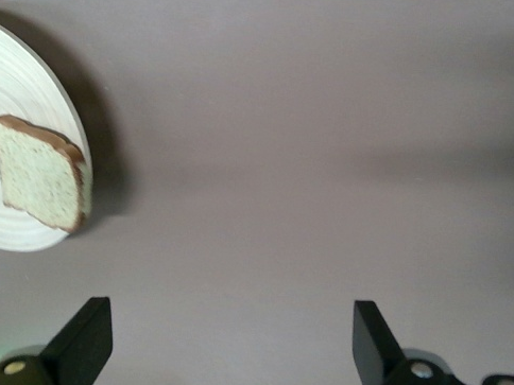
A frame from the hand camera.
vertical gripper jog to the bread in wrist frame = up by 10 millimeters
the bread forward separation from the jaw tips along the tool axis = 292 millimeters
